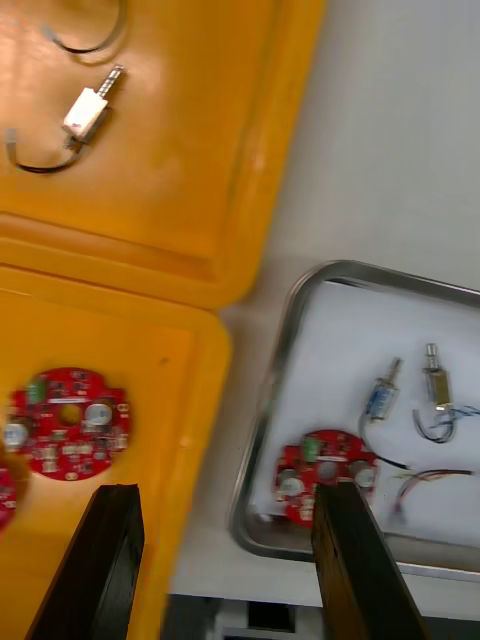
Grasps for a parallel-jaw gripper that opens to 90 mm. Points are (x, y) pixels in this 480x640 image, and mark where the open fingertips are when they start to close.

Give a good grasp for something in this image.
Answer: [[69, 88], [120, 127]]

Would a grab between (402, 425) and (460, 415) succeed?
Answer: No

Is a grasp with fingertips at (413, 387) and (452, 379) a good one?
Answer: Yes

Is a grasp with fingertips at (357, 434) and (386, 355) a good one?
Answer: Yes

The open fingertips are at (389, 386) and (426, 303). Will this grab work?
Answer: No

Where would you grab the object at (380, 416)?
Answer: [[358, 390], [395, 402]]

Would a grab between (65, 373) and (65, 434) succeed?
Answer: No

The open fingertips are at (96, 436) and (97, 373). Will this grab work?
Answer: Yes

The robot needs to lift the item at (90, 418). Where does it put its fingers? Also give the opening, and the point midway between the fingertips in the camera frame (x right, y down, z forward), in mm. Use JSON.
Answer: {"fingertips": [[76, 397], [126, 415]], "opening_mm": 40, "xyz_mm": [-99, 74, 301]}

